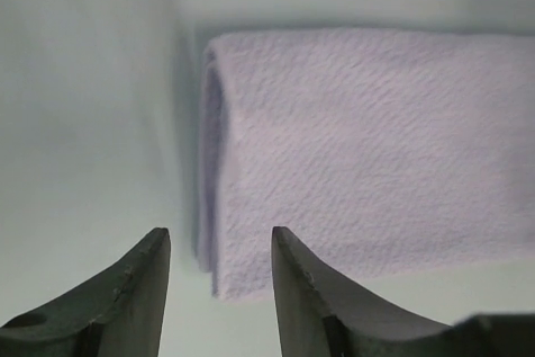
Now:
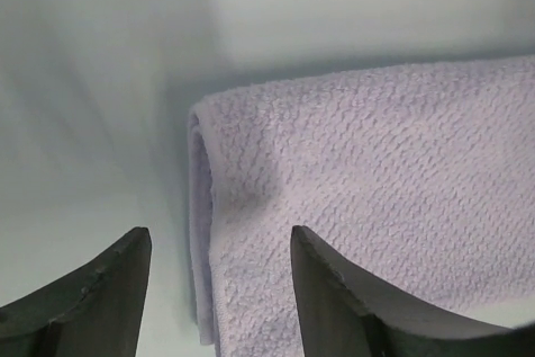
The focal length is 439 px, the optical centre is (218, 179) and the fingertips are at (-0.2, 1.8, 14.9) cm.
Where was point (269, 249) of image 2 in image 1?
[270, 186]
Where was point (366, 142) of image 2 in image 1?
[355, 89]
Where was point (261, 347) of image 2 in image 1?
[253, 275]
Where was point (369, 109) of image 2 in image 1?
[357, 58]
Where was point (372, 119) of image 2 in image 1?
[360, 68]
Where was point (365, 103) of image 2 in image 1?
[355, 51]
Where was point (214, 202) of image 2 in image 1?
[222, 135]
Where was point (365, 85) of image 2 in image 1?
[356, 36]
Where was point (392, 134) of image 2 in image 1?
[376, 85]
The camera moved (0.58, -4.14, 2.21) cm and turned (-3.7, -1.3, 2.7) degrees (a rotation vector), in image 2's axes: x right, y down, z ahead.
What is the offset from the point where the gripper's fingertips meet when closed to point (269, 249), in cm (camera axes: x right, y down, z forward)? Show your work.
Match in image 1: (270, 186)
Lens distortion: small
Corrected for the turn = (270, 186) rotated by (3.7, 1.3, -2.7) degrees = (280, 155)
Parallax in y = 155 - 249 = -94 px
Pixels from centre = 155 - 179 = -24 px
Depth = (focal length * move down - pixels from centre * move ahead) / parallax = (439 * (-4.14) - (-24) * 2.21) / (-94) = (-1817.46 - (-53.04)) / (-94) = -1764.42 / (-94) = 18.8 cm
Right of the camera = (x - centre x) * depth / focal length = (269 - 218) * 18.8 / 439 = 2.2 cm
Down from the camera = (y - centre y) * depth / focal length = (249 - 179) * 18.8 / 439 = 3.0 cm
From the fingertips = (right, down, depth) - fingertips = (2.2, 3.0, 18.8) - (-0.2, 1.8, 14.9) = (2.4, 1.2, 3.9) cm
Between the fingers? no
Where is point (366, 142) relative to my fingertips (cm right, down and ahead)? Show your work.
Match in image 1: (355, 89)
Lens distortion: small
Corrected for the turn = (355, 89) rotated by (3.7, 1.3, -2.7) degrees = (363, 51)
Parallax in y = 51 - 142 = -91 px
Pixels from centre = 51 - 179 = -128 px
Depth = (focal length * move down - pixels from centre * move ahead) / parallax = (439 * (-4.14) - (-128) * 2.21) / (-91) = (-1817.46 - (-282.88)) / (-91) = -1534.58 / (-91) = 16.9 cm
Right of the camera = (x - centre x) * depth / focal length = (366 - 218) * 16.9 / 439 = 5.7 cm
Down from the camera = (y - centre y) * depth / focal length = (142 - 179) * 16.9 / 439 = -1.4 cm
From the fingertips = (right, down, depth) - fingertips = (5.7, -1.4, 16.9) - (-0.2, 1.8, 14.9) = (5.9, -3.2, 2.0) cm
Between the fingers? no
